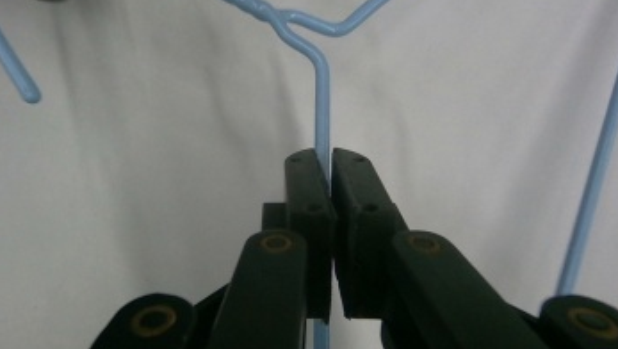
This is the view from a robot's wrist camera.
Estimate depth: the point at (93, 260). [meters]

I'd say 0.157 meters.

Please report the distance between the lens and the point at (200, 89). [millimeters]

The point at (200, 89) sits about 163 millimeters away.

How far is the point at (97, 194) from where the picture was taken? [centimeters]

Close to 16.0 centimeters.

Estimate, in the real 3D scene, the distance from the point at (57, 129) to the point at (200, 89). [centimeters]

6.5 centimeters or so.

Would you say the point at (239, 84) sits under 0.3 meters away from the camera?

Yes

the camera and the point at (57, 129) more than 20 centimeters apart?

No

